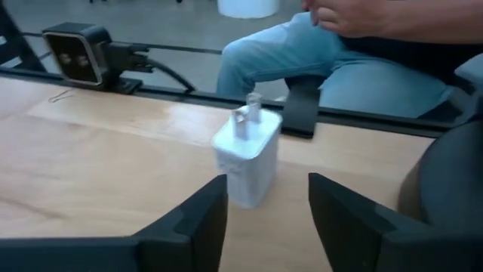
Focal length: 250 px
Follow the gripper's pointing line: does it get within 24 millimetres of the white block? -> Yes.
